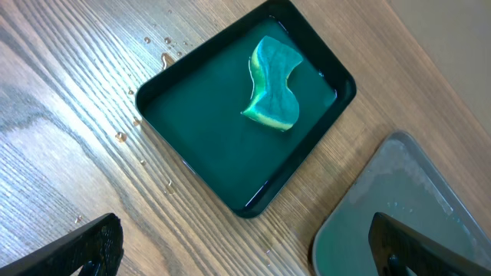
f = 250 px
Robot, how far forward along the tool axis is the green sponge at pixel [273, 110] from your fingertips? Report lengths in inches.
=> 9.0
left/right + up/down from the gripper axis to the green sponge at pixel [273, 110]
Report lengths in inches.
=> right: 1.4, down: 1.3
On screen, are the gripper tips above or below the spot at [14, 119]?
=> Below
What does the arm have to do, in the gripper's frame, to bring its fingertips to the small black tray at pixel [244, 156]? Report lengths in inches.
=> left: 0.1, down: 3.5, forward: 8.1
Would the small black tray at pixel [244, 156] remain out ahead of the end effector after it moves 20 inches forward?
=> Nope
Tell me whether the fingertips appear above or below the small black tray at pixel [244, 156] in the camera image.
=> Below
